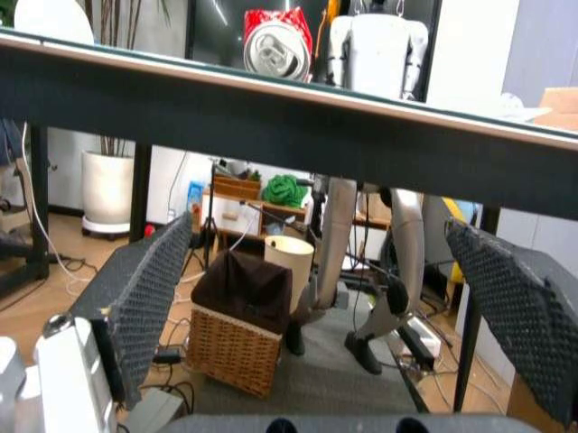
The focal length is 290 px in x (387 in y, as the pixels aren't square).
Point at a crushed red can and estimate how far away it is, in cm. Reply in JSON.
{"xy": [277, 40], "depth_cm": 22.6}
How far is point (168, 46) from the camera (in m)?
2.445
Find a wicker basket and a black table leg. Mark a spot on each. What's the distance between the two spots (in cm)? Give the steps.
Wicker basket: at (236, 352), depth ~ 95.5 cm
Black table leg: at (141, 176), depth ~ 90.6 cm
Gap in the image plane ~ 51.8 cm
Depth gap = 95.5 - 90.6 = 4.9 cm
Straight-line distance = sqrt(gap in the image plane**2 + depth gap**2) = sqrt(51.8**2 + 4.9**2) = 52.0 cm
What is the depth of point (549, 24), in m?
1.442
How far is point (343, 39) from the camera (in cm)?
107.0
